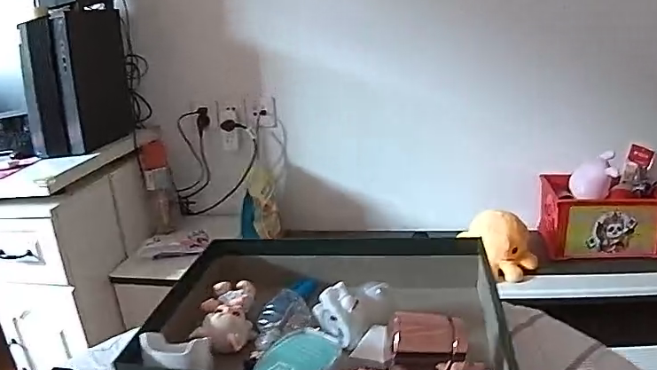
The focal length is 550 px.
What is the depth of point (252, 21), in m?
1.414
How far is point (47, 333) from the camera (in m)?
1.225
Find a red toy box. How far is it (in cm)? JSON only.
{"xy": [626, 224], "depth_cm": 119.3}
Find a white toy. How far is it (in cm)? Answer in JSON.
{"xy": [345, 311], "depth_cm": 43.8}
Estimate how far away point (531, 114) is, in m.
1.356
